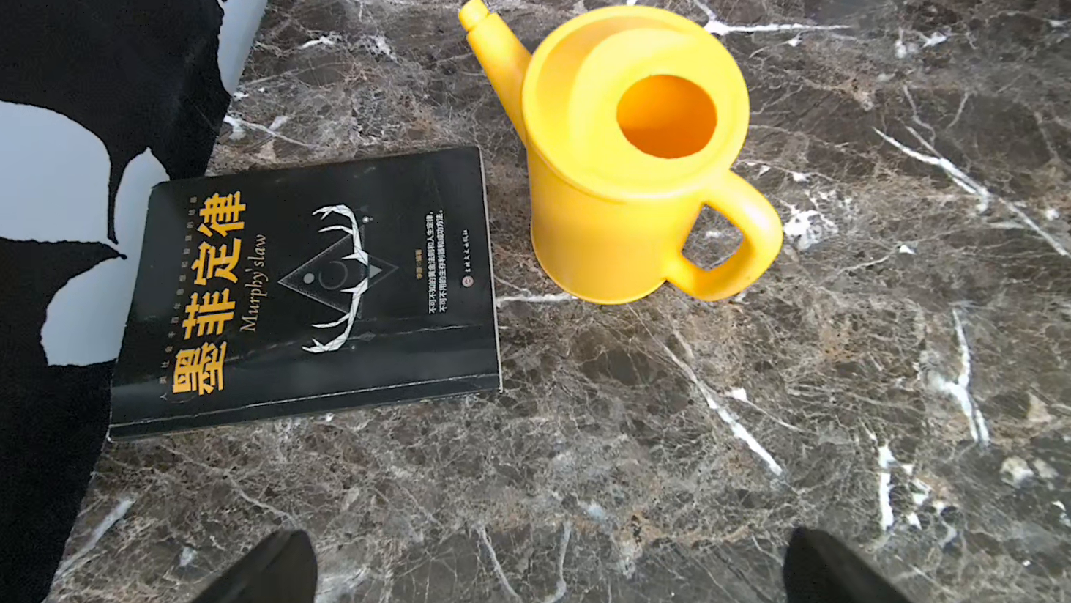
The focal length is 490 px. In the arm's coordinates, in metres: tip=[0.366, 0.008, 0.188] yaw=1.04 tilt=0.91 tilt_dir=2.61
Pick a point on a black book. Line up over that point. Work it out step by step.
Black book: at (317, 290)
Going straight down, the gripper lands at: (548, 532)
Gap right in the picture ≈ -0.133 m
Gap up in the picture ≈ 0.119 m
Picture right, in the arm's axes = (cos(yaw), sin(yaw)) = (cos(1.04), sin(1.04)) = (0.506, 0.862)
Picture up, in the arm's axes = (-sin(yaw), cos(yaw)) = (-0.862, 0.506)
Move = gap right × picture right + gap up × picture up = -0.133 × (0.506, 0.862) + 0.119 × (-0.862, 0.506) = (-0.170, -0.054) m
New position = tip + move = (0.366, 0.008) + (-0.170, -0.054) = (0.196, -0.046) m
Distance to move = √((-0.170)² + (-0.054)²) = 0.178 m
Lined up to begin with (within 0.02 m)? 0.178 ≥ 0.02, so no
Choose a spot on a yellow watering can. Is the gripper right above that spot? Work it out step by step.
Yellow watering can: at (624, 104)
Going straight down, the gripper lands at: (548, 532)
Gap right in the picture ≈ 0.033 m
Gap up in the picture ≈ 0.155 m
Picture right, in the arm's axes = (cos(yaw), sin(yaw)) = (cos(1.04), sin(1.04)) = (0.506, 0.862)
Picture up, in the arm's axes = (-sin(yaw), cos(yaw)) = (-0.862, 0.506)
Move = gap right × picture right + gap up × picture up = 0.033 × (0.506, 0.862) + 0.155 × (-0.862, 0.506) = (-0.117, 0.107) m
New position = tip + move = (0.366, 0.008) + (-0.117, 0.107) = (0.249, 0.115) m
Distance to move = √((-0.117)² + 0.107²) = 0.159 m
Lined up (within 0.02 m)? 0.159 ≥ 0.02, so no
